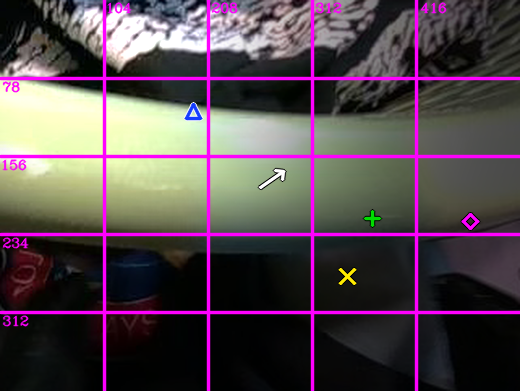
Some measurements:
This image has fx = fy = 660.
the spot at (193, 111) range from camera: 2.7 inches
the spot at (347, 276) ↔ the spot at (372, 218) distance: 2.2 inches
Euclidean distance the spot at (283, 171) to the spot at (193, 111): 0.5 inches
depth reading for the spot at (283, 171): 2.7 inches
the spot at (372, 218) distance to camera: 2.9 inches
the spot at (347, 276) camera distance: 5.0 inches
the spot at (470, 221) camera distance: 3.1 inches
